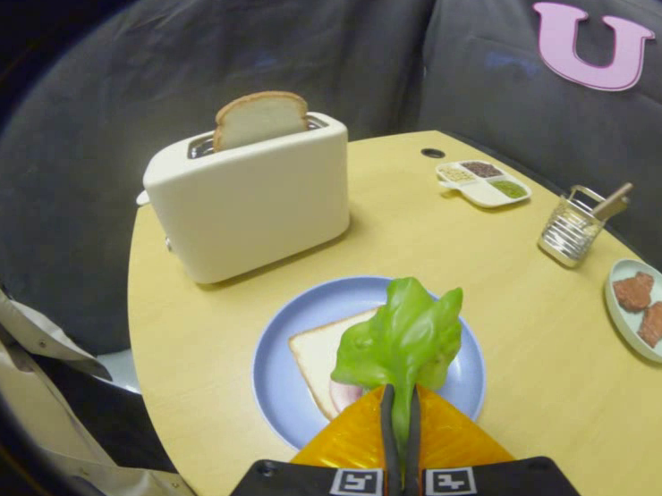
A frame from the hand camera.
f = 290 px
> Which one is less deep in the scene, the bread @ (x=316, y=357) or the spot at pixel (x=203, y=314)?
the bread @ (x=316, y=357)
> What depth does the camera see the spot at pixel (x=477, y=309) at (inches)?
about 11.6 in
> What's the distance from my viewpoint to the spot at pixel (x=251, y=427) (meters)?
about 0.220 m
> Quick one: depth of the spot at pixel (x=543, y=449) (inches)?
about 6.1 in
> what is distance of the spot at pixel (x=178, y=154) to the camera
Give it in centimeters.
about 27.3 cm
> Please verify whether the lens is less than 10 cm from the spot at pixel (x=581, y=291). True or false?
false
